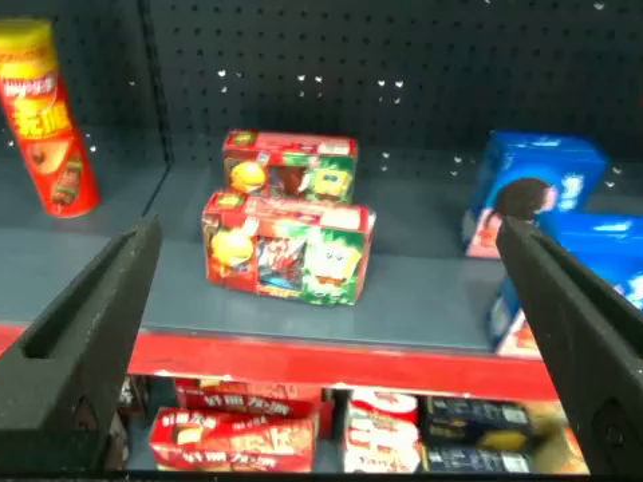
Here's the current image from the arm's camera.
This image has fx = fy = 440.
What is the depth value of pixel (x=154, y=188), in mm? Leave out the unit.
558
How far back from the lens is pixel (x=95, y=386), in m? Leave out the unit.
0.079
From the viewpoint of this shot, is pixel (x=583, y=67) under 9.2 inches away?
Nope.
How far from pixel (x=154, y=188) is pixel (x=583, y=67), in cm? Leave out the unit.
53.2
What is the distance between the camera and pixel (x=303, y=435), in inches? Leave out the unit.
24.8
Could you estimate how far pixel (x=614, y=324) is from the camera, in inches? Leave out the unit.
3.5
